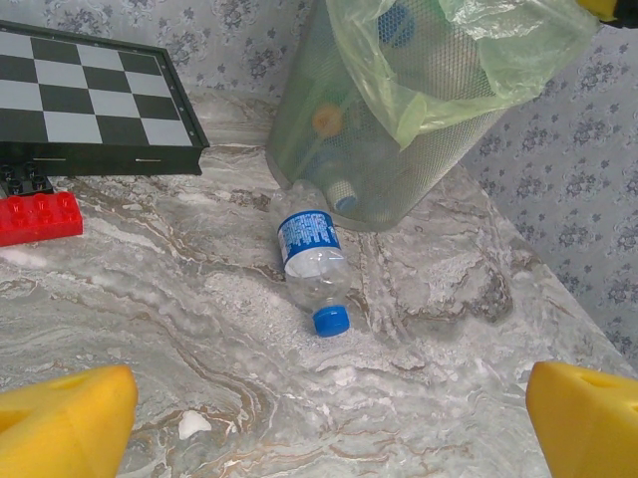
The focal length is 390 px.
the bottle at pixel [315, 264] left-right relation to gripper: left
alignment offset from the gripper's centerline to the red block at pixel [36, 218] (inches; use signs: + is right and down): [-8.8, 1.6]
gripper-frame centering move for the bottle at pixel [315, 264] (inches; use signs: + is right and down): [-0.5, 3.9]
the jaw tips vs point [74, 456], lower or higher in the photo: higher
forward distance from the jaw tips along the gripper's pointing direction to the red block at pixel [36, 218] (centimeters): 20.3
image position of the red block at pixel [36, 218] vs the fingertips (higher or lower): higher
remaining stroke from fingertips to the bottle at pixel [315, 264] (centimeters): 23.5
